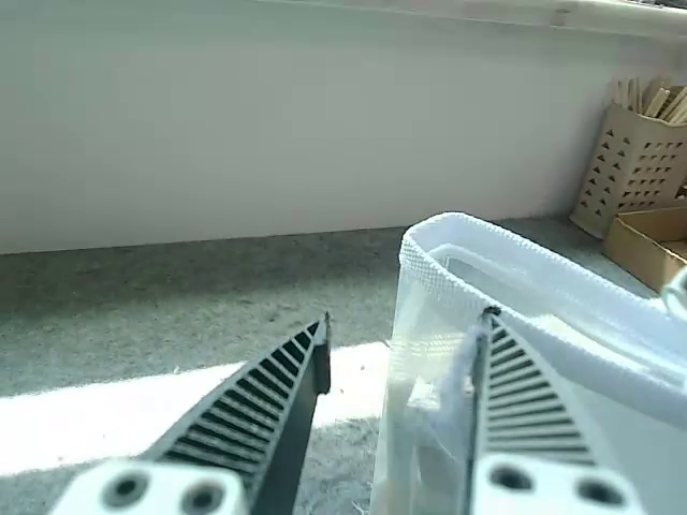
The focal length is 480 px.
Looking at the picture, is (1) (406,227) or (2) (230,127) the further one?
(1) (406,227)

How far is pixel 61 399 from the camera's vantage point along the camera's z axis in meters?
0.333

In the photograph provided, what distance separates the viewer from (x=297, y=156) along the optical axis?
1.652ft

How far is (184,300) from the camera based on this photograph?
433 millimetres

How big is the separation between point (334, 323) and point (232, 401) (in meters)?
0.338

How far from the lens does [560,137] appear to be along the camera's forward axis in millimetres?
607

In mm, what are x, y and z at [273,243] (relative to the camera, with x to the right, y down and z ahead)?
(-78, -18, 531)

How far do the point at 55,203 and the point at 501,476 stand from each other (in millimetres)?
482

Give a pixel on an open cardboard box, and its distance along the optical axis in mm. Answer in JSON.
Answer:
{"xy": [655, 247], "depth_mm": 513}

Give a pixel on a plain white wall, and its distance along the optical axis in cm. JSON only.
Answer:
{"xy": [269, 119], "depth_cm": 47.1}

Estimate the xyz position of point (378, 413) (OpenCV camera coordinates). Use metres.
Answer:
(0.025, 0.114, 0.357)

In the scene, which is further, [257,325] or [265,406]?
[257,325]

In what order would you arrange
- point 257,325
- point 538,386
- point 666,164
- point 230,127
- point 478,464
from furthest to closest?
point 666,164 > point 230,127 > point 257,325 > point 538,386 > point 478,464

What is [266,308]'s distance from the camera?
17.27 inches

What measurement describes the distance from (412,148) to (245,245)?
8.46 inches

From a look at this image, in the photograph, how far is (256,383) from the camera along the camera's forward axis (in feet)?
0.338

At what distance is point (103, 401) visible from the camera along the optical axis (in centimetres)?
33.6

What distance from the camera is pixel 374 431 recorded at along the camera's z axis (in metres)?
0.343

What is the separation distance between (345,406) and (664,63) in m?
0.573
